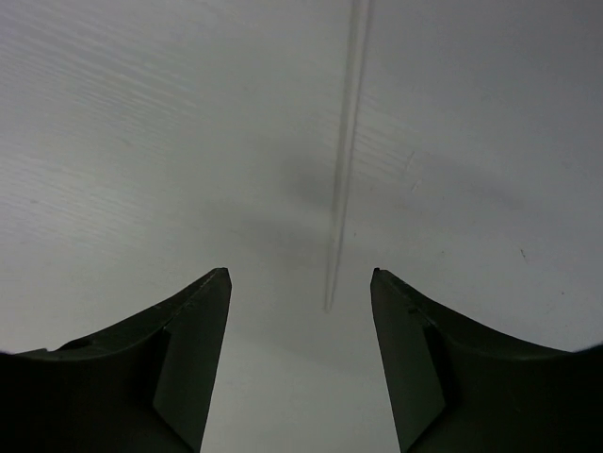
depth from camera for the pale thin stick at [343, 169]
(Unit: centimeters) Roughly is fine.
About 21 centimeters from the camera.
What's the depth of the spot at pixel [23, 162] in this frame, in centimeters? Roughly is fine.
Depth: 19 centimeters.
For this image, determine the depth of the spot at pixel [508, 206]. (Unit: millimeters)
About 223 millimeters from the camera.
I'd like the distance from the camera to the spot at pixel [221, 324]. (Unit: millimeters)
Its depth is about 134 millimeters.
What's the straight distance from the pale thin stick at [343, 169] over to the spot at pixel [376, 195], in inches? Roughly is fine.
It comes to 1 inch.
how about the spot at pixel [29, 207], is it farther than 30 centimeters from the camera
No
